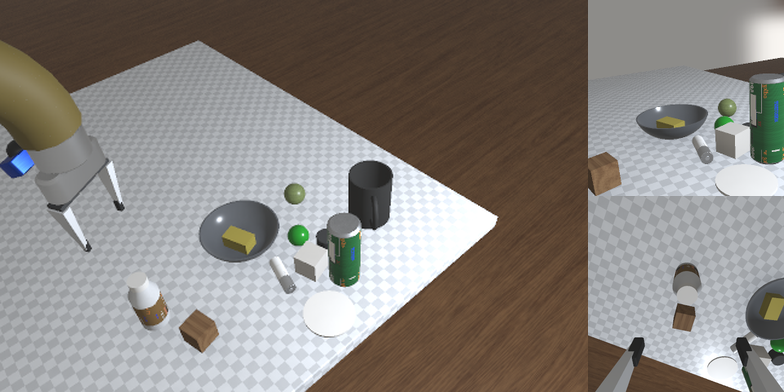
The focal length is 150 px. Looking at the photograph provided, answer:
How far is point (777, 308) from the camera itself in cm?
31.6

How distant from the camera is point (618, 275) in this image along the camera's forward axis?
1.047 feet

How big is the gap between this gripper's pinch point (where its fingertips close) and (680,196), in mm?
249

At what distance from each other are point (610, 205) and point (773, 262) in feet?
1.04

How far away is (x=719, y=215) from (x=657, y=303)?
216 millimetres

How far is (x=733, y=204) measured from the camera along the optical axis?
267 millimetres

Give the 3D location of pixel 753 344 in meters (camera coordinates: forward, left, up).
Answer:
(0.395, -0.176, -0.132)

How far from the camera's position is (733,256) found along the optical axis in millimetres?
303

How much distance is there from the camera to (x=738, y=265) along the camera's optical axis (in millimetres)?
310

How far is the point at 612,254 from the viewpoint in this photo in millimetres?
302

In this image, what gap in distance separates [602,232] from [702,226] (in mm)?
181

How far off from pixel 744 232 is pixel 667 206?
5.77 inches

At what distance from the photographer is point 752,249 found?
298 mm

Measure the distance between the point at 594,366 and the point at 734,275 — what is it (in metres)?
1.69

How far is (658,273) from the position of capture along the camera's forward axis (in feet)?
1.04

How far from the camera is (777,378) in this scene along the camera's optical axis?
44.8 centimetres

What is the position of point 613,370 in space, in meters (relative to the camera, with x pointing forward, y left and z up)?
(0.087, 0.040, -0.042)

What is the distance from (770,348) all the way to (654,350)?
305 millimetres

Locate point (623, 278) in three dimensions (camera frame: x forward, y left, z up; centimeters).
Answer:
(32.2, 12.7, 3.2)
